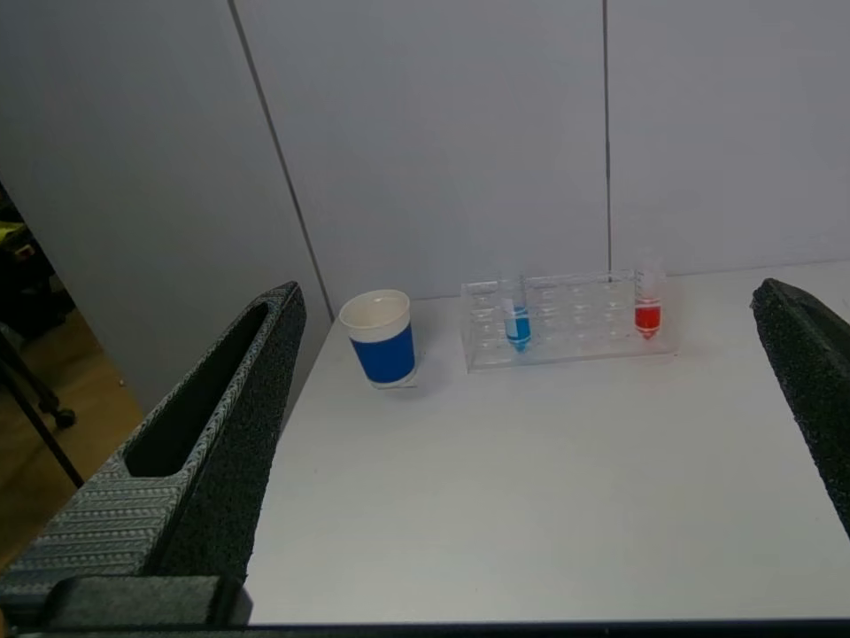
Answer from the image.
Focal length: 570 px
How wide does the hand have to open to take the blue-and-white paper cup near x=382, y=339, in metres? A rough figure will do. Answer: ~0.07 m
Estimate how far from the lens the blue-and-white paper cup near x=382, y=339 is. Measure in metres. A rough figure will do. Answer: ~0.62 m
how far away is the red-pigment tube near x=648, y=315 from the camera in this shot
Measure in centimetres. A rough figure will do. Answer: ~63 cm
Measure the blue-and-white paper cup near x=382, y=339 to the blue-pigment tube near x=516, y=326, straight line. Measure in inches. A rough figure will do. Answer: ~6 in
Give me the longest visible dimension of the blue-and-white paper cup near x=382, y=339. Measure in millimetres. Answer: ~111 mm
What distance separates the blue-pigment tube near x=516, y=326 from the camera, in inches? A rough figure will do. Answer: ~26 in
